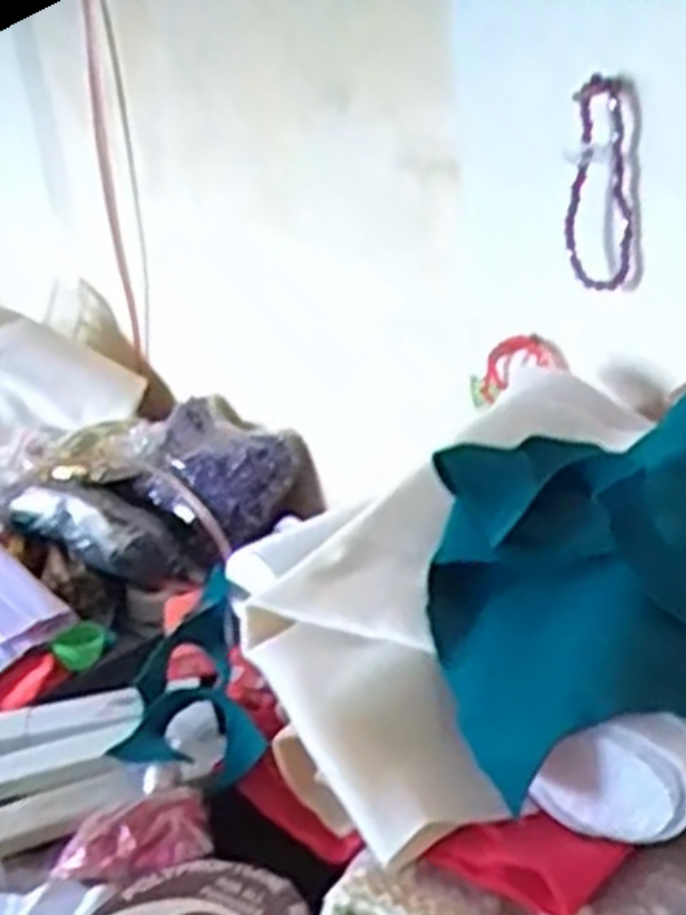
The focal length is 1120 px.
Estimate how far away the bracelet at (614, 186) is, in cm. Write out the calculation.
Endpoints: (601, 73), (600, 292)
Physical size ~ 13.1 cm
Size in pixels = sqrt((601 - 600)**2 + (292 - 73)**2) = 219 px
Depth = focal length * physical size / size in pixels = 1120 * 13.1 / 219 = 67.0 cm
